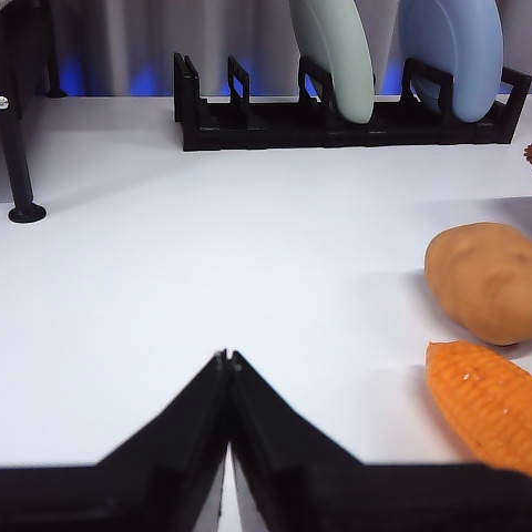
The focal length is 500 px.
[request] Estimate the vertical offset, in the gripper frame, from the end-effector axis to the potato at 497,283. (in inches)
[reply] down: 1.1
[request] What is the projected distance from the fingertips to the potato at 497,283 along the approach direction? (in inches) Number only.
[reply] 5.1
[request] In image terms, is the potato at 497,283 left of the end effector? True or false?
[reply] False.
